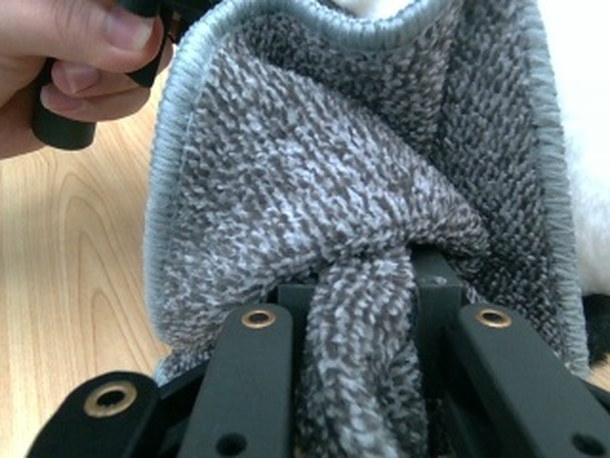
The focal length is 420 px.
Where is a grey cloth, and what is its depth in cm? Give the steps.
Location: (359, 136)
Edges: (147, 228), (570, 228)
Size in the image = 570 − 147 = 423 px
True size ≈ 8.9 cm
Depth = focal length × true size / size in the image = 420 × 8.9 / 423 = 8.8 cm
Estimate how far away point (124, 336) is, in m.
0.198
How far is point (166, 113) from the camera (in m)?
0.076
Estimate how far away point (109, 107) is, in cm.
16.7
